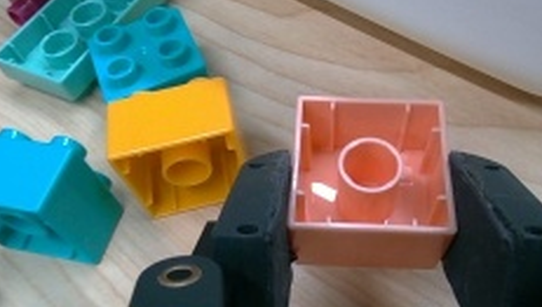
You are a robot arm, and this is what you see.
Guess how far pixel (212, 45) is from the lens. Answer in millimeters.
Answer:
Maybe 191 millimetres.
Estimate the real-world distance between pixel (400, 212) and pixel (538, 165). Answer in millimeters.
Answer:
They're about 63 millimetres apart.
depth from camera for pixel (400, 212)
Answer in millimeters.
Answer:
Around 105 millimetres.
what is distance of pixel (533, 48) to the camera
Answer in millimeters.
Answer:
I'd estimate 130 millimetres.
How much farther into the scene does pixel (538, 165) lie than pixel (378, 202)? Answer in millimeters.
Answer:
My estimate is 43 millimetres.
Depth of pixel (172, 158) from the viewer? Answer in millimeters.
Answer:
I'd estimate 134 millimetres.
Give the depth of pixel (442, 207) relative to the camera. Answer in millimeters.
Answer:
Maybe 94 millimetres.
